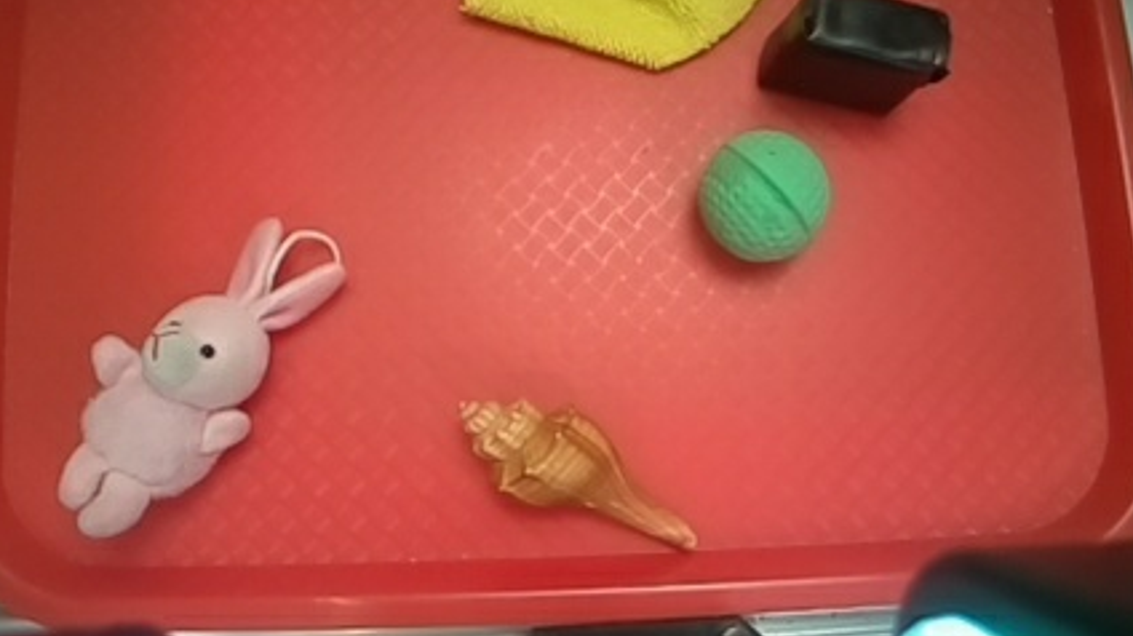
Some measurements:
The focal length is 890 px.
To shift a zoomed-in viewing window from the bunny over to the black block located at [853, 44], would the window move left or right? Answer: Right.
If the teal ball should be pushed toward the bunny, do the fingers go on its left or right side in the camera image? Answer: Right.
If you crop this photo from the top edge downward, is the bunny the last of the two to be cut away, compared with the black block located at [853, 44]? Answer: Yes.
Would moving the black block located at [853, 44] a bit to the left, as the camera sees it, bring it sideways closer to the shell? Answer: Yes.
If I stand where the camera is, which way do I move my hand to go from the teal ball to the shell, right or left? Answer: Left.
